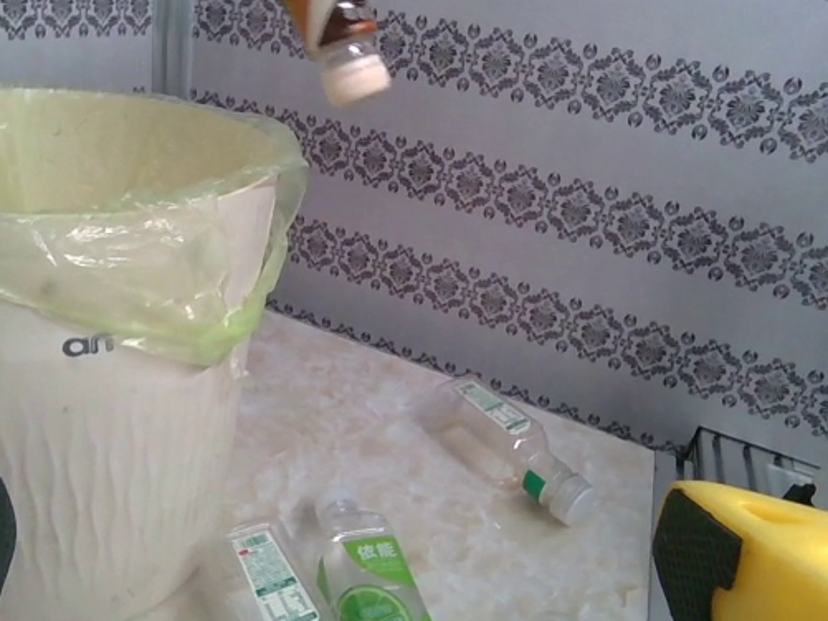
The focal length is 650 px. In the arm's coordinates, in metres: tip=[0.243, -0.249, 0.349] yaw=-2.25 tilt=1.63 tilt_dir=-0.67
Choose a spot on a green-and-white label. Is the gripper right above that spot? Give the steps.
Green-and-white label: pixel (285, 605)
Where the gripper would land: below the picture
Gap right in the picture ≈ 0.006 m
Gap up in the picture ≈ 0.207 m
Picture right, in the arm's axes = (cos(yaw), sin(yaw)) = (cos(-2.25), sin(-2.25)) = (-0.628, -0.778)
Picture up, in the arm's axes = (-sin(yaw), cos(yaw)) = (0.778, -0.628)
Move = gap right * picture right + gap up * picture up = 0.006 * (-0.628, -0.778) + 0.207 * (0.778, -0.628) = (0.157, -0.135) m
New position = tip + move = (0.243, -0.249) + (0.157, -0.135) = (0.400, -0.384) m
Distance to move = sqrt(0.157^2 + (-0.135)^2) = 0.207 m
Lined up (within 0.02 m)? 0.207 >= 0.02, so no
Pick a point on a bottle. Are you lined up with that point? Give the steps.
Bottle: pixel (366, 580)
Where the gripper would land: below the picture
Gap right in the picture ≈ 0.057 m
Gap up in the picture ≈ 0.232 m
Picture right, in the arm's axes = (cos(yaw), sin(yaw)) = (cos(-2.25), sin(-2.25)) = (-0.628, -0.778)
Picture up, in the arm's axes = (-sin(yaw), cos(yaw)) = (0.778, -0.628)
Move = gap right * picture right + gap up * picture up = 0.057 * (-0.628, -0.778) + 0.232 * (0.778, -0.628) = (0.145, -0.190) m
New position = tip + move = (0.243, -0.249) + (0.145, -0.190) = (0.388, -0.439) m
Distance to move = sqrt(0.145^2 + (-0.190)^2) = 0.239 m
Lined up (within 0.02 m)? 0.239 >= 0.02, so no
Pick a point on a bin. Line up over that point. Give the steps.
Bin: pixel (47, 265)
Where the gripper would land: below the picture
Gap right in the picture ≈ -0.117 m
Gap up in the picture ≈ 0.187 m
Picture right, in the arm's axes = (cos(yaw), sin(yaw)) = (cos(-2.25), sin(-2.25)) = (-0.628, -0.778)
Picture up, in the arm's axes = (-sin(yaw), cos(yaw)) = (0.778, -0.628)
Move = gap right * picture right + gap up * picture up = -0.117 * (-0.628, -0.778) + 0.187 * (0.778, -0.628) = (0.219, -0.026) m
New position = tip + move = (0.243, -0.249) + (0.219, -0.026) = (0.462, -0.275) m
Distance to move = sqrt(0.219^2 + (-0.026)^2) = 0.221 m
Lined up before moving (within 0.02 m)? 0.221 >= 0.02, so no
